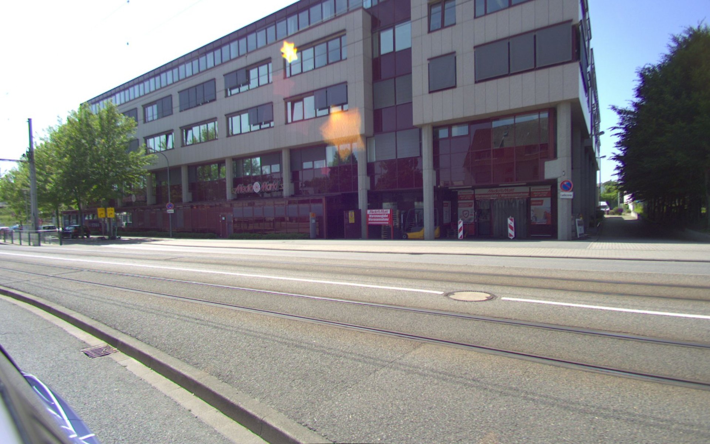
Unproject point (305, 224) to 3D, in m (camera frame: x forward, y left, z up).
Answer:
(27.66, 3.30, -0.25)

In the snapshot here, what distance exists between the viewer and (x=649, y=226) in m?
38.6

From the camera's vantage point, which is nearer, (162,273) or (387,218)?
(162,273)

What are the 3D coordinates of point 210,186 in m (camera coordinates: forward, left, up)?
(37.50, 14.16, 3.41)

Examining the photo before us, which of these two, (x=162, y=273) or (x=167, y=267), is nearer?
(x=162, y=273)

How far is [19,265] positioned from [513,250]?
18.2 m

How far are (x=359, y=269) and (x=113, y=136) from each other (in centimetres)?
3569

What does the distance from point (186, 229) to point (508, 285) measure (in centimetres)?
3493

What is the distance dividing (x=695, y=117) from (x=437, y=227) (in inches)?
552

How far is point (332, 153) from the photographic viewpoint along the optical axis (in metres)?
29.5

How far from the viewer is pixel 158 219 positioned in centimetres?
3875

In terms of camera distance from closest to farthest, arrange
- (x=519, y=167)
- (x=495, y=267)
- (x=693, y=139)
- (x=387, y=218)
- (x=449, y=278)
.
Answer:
1. (x=449, y=278)
2. (x=495, y=267)
3. (x=693, y=139)
4. (x=519, y=167)
5. (x=387, y=218)

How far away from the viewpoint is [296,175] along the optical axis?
101ft

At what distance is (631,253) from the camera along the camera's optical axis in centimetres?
1090

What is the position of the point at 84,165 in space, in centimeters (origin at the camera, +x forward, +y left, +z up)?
(3199, 2301, 460)

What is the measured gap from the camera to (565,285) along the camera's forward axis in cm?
632

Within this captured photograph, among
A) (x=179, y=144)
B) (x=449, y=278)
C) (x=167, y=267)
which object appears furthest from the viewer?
(x=179, y=144)

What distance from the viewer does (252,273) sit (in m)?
9.30

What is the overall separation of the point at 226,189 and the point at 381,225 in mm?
17198

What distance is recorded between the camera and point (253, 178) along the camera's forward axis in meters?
33.7

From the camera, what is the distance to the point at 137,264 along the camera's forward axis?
1213 centimetres

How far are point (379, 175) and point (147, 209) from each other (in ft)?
91.4
